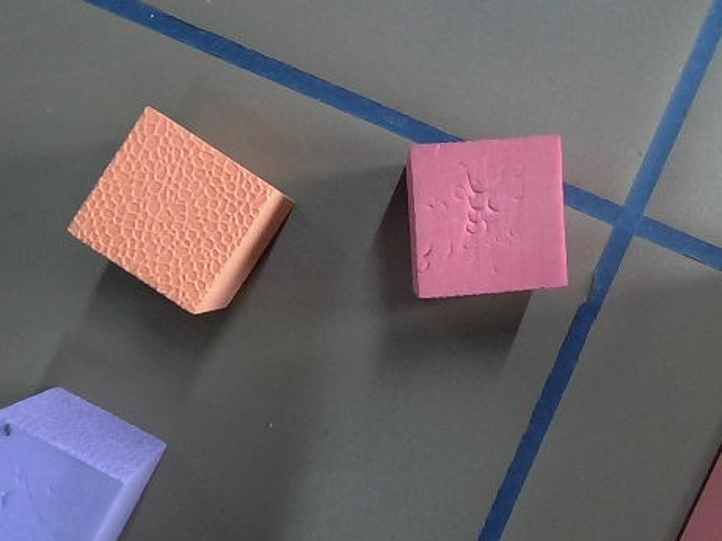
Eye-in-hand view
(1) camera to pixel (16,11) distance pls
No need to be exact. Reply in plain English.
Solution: I'd say 35 cm.
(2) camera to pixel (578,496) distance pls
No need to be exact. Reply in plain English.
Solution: I'd say 34 cm.
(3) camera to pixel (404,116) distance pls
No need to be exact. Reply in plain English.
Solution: I'd say 35 cm.
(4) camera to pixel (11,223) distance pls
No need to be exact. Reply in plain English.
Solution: I'd say 35 cm.
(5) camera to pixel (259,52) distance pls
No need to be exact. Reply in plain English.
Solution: I'd say 35 cm.
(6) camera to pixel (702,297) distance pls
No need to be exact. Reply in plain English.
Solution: I'd say 34 cm.
